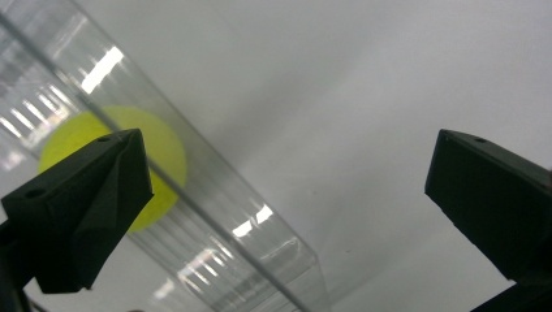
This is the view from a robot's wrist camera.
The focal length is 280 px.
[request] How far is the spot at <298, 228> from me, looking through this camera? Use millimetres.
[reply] 203
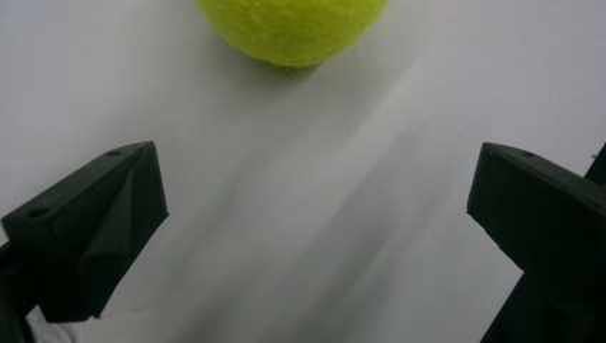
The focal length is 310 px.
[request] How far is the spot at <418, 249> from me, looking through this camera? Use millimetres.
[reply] 123
